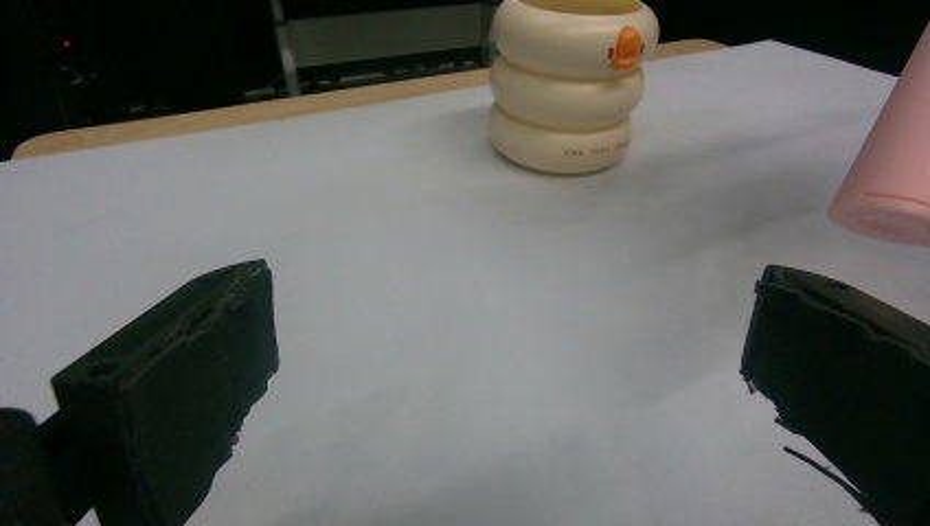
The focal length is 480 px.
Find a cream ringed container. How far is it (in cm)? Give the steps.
Position in the image: (571, 84)
Edges: (492, 87), (643, 87)
Apparent span = 643 - 492 = 151 px
Real span ≈ 9.5 cm
Depth = focal length × real span / apparent span = 480 × 9.5 / 151 = 30.2 cm
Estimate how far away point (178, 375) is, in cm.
6.2
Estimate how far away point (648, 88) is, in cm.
45.5
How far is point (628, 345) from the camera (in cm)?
21.1
